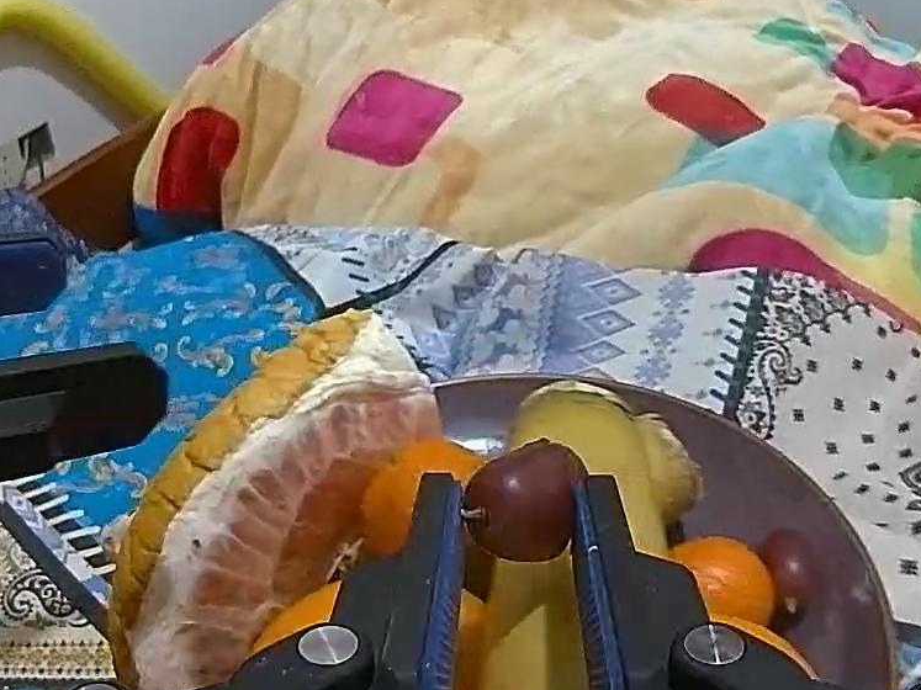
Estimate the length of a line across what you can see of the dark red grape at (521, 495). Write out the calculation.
True size ≈ 2.0 cm
Edge pixels: (508, 559), (533, 441)
Size in pixels = √((533 − 508)² + (559 − 441)²) = 121 px
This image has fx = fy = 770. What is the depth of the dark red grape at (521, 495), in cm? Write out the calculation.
Distance from the camera = focal length × true size / size in pixels = 770 × 2.0 / 121 = 12.7 cm
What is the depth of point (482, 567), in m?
0.147
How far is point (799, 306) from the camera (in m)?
0.353
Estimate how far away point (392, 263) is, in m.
0.456
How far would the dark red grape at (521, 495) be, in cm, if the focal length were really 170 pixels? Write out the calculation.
Distance from the camera = focal length × true size / size in pixels = 170 × 2.0 / 121 = 2.8 cm
